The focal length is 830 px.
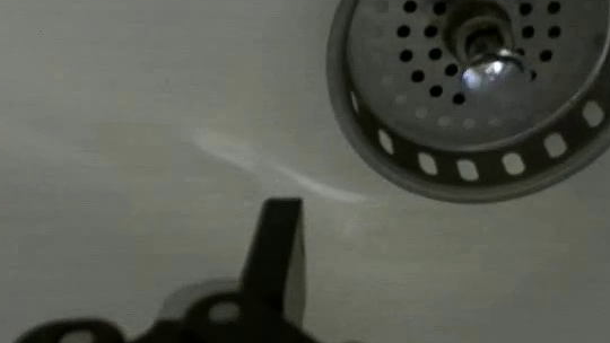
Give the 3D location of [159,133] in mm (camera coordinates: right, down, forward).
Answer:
(-43, -11, 250)

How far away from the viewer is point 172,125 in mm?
249

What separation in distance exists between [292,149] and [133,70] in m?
0.052

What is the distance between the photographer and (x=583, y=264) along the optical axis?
0.271 meters

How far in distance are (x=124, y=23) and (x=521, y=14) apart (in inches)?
4.26

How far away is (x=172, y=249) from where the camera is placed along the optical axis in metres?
0.261

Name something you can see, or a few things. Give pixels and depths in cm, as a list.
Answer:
- round metal sink strainer (393, 52): 22.4 cm

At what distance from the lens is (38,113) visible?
0.245 m

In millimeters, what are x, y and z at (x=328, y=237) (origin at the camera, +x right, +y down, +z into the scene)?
(8, 21, 266)

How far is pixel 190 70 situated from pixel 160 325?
0.126 m

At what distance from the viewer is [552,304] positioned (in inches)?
10.97

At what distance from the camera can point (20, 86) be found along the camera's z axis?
0.791 ft

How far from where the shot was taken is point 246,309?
0.118 m

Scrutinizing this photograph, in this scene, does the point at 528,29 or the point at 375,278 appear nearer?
the point at 528,29

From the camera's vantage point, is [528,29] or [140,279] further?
[140,279]

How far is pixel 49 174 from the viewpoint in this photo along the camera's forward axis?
0.821 ft

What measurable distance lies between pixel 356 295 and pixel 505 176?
0.217ft

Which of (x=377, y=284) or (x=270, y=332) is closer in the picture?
(x=270, y=332)
